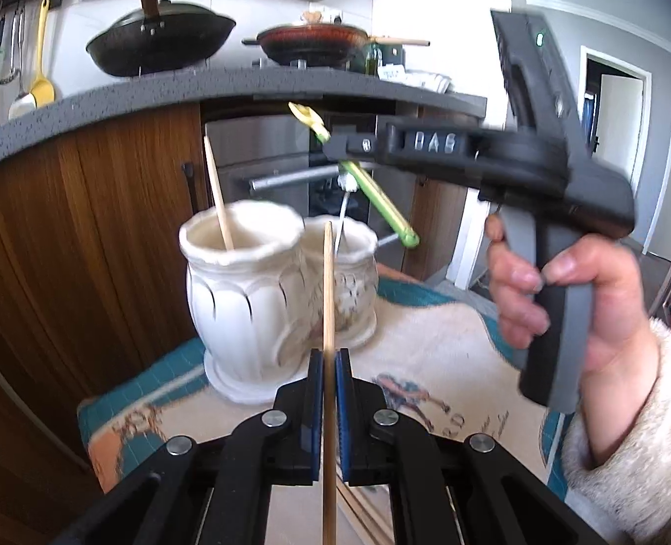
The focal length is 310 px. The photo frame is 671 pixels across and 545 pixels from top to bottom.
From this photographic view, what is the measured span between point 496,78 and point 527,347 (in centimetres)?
117.1

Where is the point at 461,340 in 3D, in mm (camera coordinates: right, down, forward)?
(146, 78, 324)

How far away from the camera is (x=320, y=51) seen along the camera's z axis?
66.6 cm

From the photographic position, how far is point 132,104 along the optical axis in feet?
0.897

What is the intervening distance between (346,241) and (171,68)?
0.592 m

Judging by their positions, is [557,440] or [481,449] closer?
[481,449]

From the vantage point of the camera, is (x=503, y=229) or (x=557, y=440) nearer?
(x=503, y=229)

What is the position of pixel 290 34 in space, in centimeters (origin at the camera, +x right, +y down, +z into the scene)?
(-11.2, -62.9, 61.6)

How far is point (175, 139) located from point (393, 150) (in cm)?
36.8

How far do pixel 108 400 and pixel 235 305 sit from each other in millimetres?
195

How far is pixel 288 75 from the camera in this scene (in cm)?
41.1

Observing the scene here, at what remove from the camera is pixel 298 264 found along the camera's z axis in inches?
8.09

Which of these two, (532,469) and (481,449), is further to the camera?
(532,469)

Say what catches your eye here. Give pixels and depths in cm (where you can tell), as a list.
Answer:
- patterned mat [434,338]: 32.9 cm
- white ceramic double utensil holder [256,308]: 18.4 cm
- wooden chopstick [328,407]

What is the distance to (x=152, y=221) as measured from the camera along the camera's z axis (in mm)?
391

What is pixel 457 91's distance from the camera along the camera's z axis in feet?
3.261

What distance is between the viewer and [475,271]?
52.46 inches

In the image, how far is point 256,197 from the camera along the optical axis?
507 millimetres
